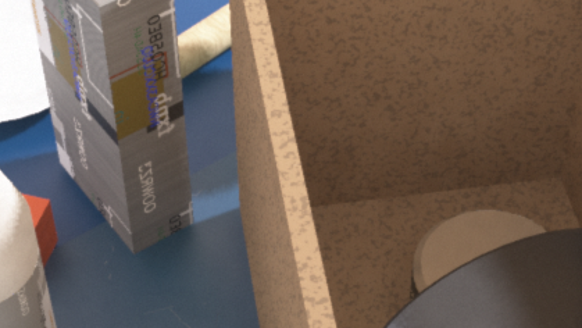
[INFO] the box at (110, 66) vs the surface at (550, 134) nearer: The box at (110, 66).
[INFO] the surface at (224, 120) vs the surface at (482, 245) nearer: The surface at (482, 245).
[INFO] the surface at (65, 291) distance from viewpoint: 0.747 meters.
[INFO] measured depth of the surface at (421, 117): 0.742 meters.
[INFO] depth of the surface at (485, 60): 0.717 meters.
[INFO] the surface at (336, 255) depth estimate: 0.760 meters.
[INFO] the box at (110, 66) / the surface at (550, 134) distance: 0.265 meters.
